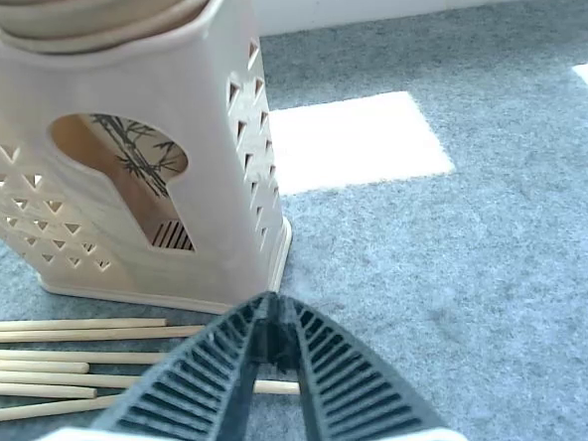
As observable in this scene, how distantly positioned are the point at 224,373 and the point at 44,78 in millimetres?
103

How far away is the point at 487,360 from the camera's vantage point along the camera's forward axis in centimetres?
21.7

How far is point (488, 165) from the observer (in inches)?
11.75

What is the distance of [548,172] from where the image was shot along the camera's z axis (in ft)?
0.952

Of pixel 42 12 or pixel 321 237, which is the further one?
pixel 321 237

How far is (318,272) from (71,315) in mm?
139

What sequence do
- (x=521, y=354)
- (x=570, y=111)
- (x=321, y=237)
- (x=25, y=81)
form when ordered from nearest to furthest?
(x=25, y=81)
(x=521, y=354)
(x=321, y=237)
(x=570, y=111)

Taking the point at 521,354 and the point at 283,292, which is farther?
the point at 283,292

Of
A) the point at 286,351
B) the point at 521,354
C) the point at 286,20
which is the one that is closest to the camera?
the point at 286,351

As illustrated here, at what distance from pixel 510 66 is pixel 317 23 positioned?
17.8 centimetres

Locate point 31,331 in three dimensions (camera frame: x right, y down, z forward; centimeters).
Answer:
(-14.0, 5.9, 24.3)

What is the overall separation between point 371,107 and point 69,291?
24.4cm

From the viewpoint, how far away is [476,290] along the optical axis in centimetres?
24.1

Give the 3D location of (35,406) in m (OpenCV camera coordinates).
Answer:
(-0.123, 0.089, 0.217)

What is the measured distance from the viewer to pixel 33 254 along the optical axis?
234mm

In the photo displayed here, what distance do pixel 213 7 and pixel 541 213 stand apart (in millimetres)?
233

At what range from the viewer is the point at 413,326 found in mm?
231

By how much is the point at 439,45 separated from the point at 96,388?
37.0 cm

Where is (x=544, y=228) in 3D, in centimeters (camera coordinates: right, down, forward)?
(14.9, 0.5, 26.3)

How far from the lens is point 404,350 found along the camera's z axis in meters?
0.223

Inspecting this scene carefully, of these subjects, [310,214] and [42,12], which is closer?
[42,12]

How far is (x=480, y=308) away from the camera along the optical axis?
0.234 meters

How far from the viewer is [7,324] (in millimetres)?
246
